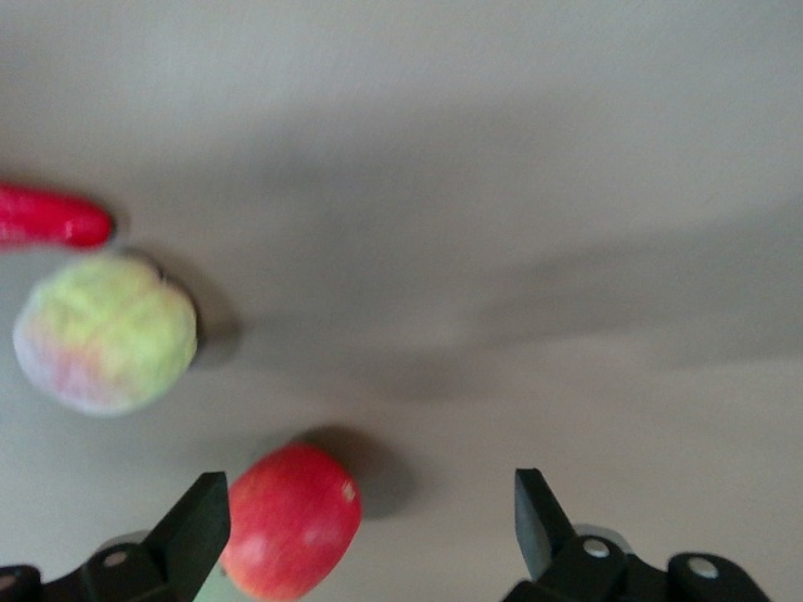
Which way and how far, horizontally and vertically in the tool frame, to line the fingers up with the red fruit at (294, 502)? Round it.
4 centimeters left, 5 centimeters down
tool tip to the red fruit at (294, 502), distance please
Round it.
10 centimeters
